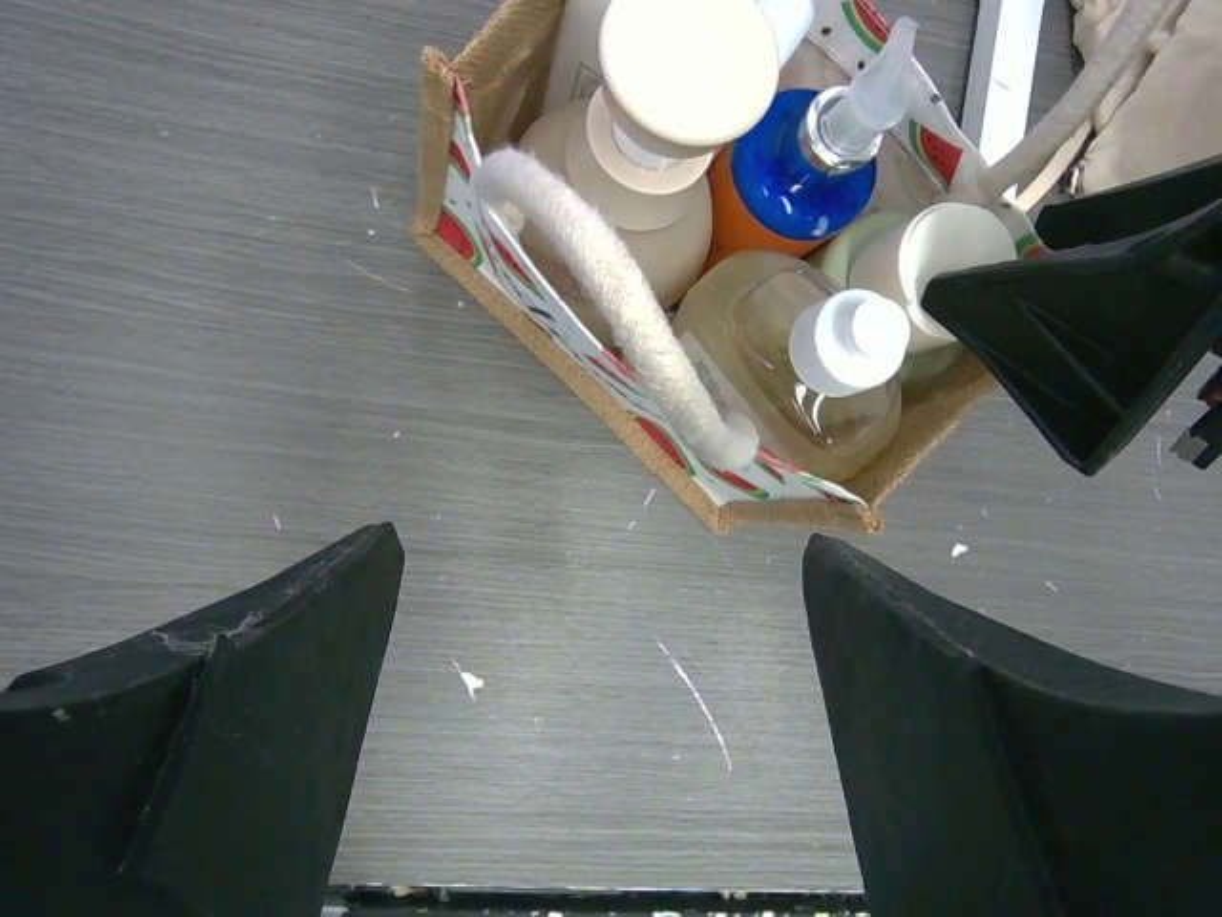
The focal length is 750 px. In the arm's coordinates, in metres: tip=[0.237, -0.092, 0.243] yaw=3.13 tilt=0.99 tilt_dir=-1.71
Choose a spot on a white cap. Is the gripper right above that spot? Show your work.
White cap: pixel (850, 339)
Going straight down, the gripper lands at: (512, 538)
Offset right in the picture: about 0.080 m
Offset up in the picture: about 0.059 m
Picture right, in the arm's axes = (cos(yaw), sin(yaw)) = (cos(3.13), sin(3.13)) = (-1.000, 0.012)
Picture up, in the arm's axes = (-sin(yaw), cos(yaw)) = (-0.012, -1.000)
Move = offset right * picture right + offset up * picture up = 0.080 * (-1.000, 0.012) + 0.059 * (-0.012, -1.000) = (-0.081, -0.058) m
Target = tip + move = (0.237, -0.092) + (-0.081, -0.058) = (0.156, -0.150) m
Length of the move = sqrt((-0.081)^2 + (-0.058)^2) = 0.100 m
Lined up (within 0.02 m)? 0.100 >= 0.02, so no
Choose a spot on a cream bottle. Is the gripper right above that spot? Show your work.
Cream bottle: pixel (795, 352)
Going straight down, the gripper lands at: (512, 538)
Offset right in the picture: about 0.071 m
Offset up in the picture: about 0.058 m
Picture right, in the arm's axes = (cos(yaw), sin(yaw)) = (cos(3.13), sin(3.13)) = (-1.000, 0.012)
Picture up, in the arm's axes = (-sin(yaw), cos(yaw)) = (-0.012, -1.000)
Move = offset right * picture right + offset up * picture up = 0.071 * (-1.000, 0.012) + 0.058 * (-0.012, -1.000) = (-0.072, -0.057) m
Target = tip + move = (0.237, -0.092) + (-0.072, -0.057) = (0.165, -0.149) m
Length of the move = sqrt((-0.072)^2 + (-0.057)^2) = 0.092 m
Lined up (within 0.02 m)? 0.092 >= 0.02, so no
